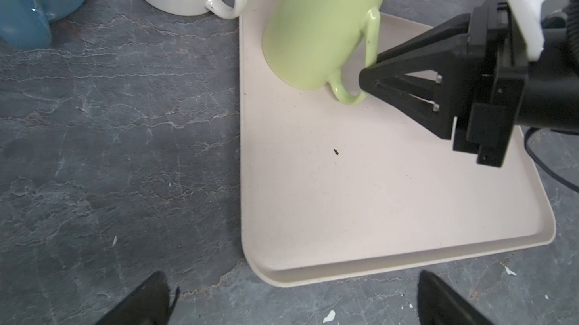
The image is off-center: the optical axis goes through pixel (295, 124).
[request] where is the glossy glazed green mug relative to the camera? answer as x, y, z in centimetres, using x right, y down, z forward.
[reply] (2.3, -8.1, 19.8)
